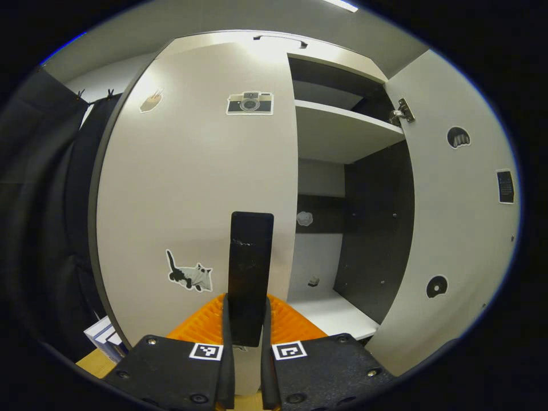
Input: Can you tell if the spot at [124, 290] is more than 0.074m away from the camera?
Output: Yes.
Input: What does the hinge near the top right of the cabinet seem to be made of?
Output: Metal
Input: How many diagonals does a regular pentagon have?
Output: A regular pentagon has five diagonals.
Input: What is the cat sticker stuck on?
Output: The pale cabinet door on the left
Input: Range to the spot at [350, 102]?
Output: 0.390m.
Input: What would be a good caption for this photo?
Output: A robot gripper faces a partly open cabinet decorated with stickers.
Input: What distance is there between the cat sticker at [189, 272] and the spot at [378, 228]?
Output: 0.391m.
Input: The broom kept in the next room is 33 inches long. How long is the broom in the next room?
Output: The broom is 33 inches long.
